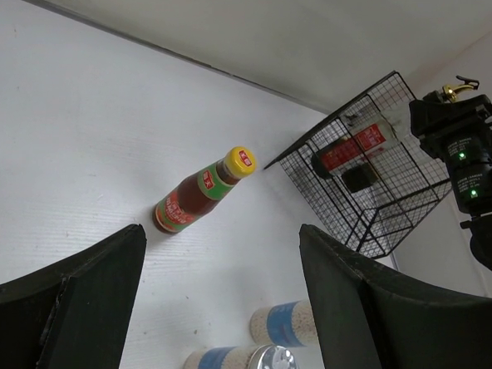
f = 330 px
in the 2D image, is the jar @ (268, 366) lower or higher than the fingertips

lower

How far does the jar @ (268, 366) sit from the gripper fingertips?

22.7 centimetres

